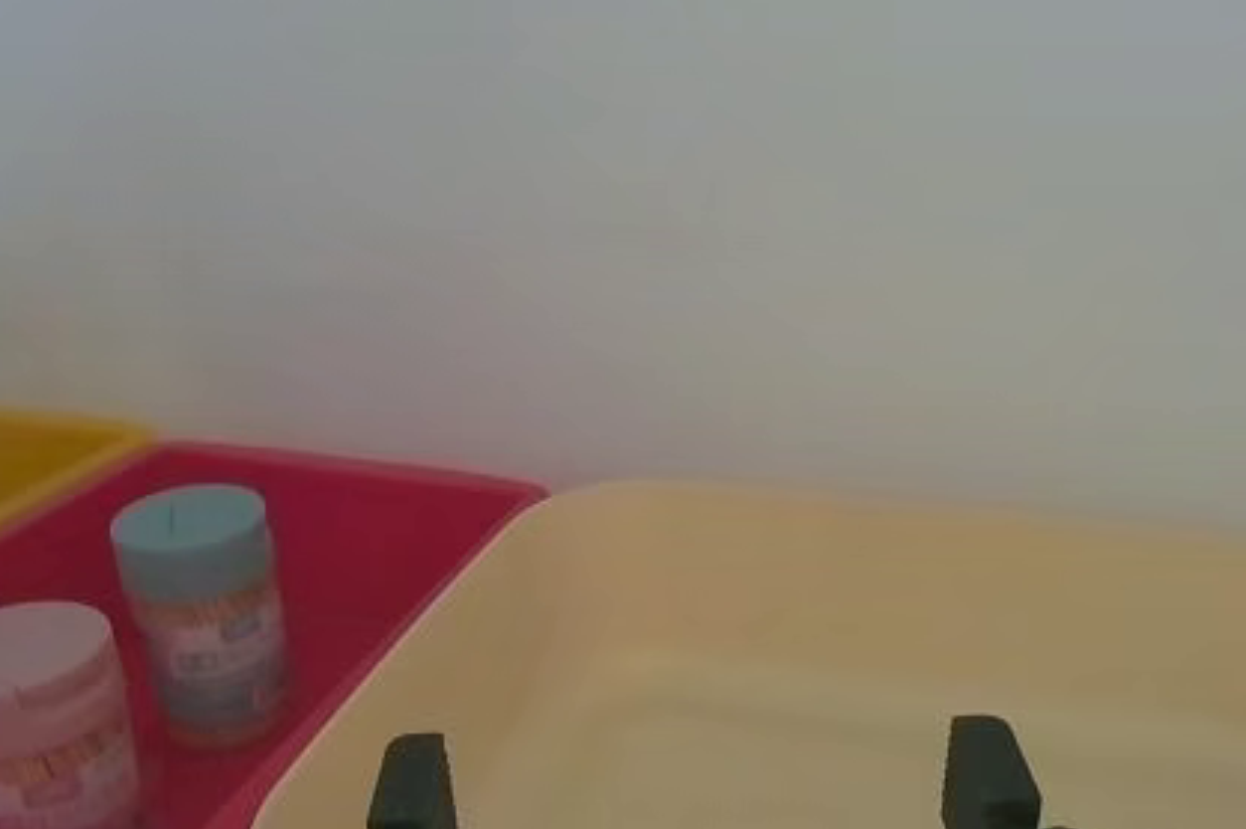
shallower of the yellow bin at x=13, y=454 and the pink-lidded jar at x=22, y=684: the pink-lidded jar
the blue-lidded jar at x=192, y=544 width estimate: 4.4 cm
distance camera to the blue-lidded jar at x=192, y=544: 36.4 cm
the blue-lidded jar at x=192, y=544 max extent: 8.6 cm
